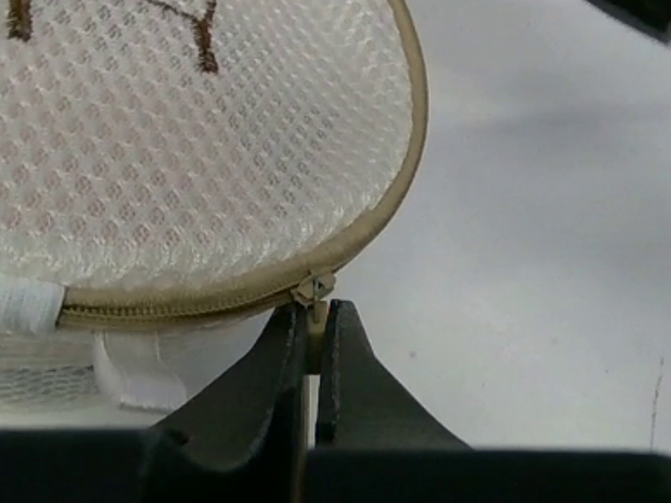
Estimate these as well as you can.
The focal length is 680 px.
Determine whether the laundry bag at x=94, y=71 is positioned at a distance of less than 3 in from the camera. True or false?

false

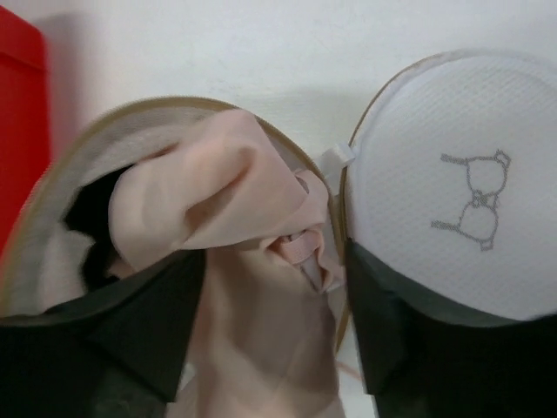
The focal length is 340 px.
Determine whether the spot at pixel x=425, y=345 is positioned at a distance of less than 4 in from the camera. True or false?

true

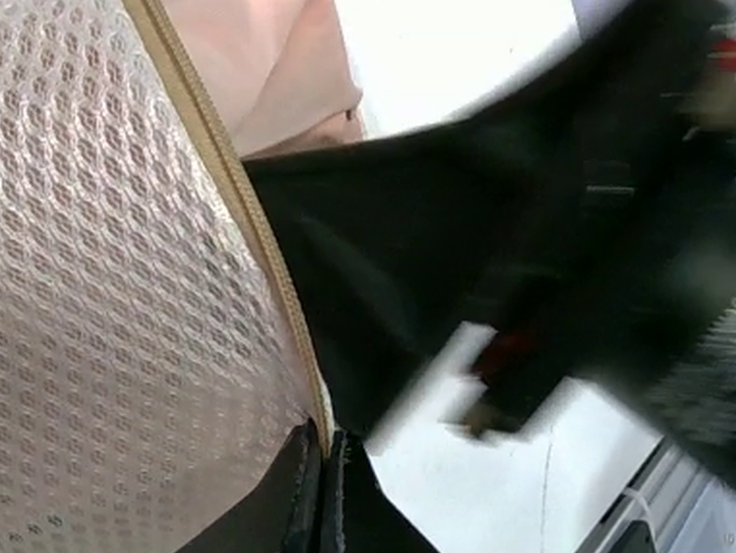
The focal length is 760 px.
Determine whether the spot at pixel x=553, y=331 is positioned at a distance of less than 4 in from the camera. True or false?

false

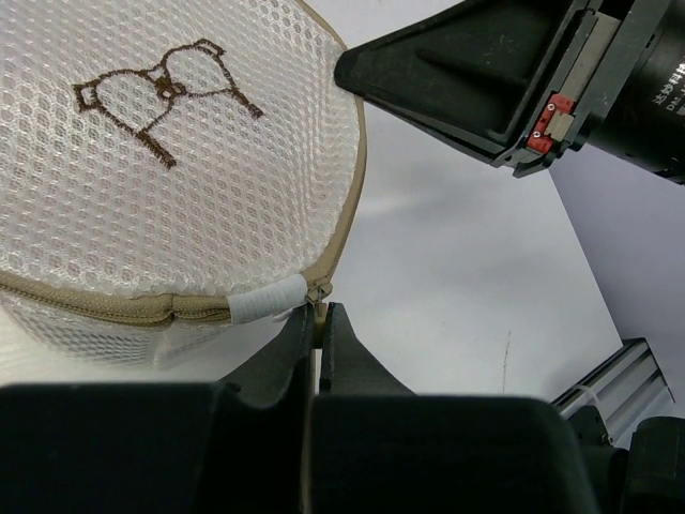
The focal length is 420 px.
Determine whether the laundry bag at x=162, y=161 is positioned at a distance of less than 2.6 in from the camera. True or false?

false

